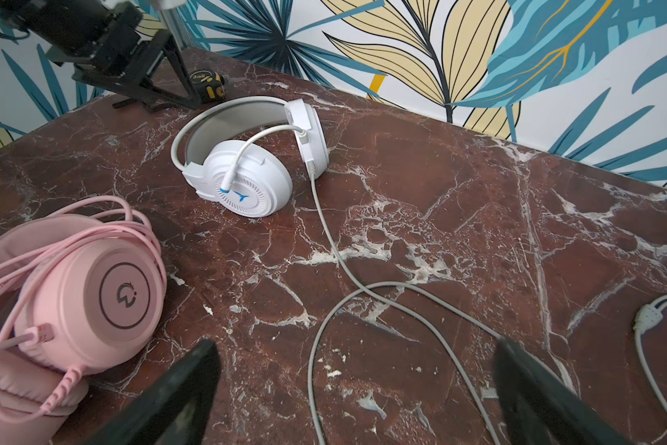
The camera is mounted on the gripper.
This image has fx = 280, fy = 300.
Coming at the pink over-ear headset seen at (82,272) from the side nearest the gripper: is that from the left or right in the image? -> Right.
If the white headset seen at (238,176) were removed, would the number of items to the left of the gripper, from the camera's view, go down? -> Yes.
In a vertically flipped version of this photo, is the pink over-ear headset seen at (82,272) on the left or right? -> Left.
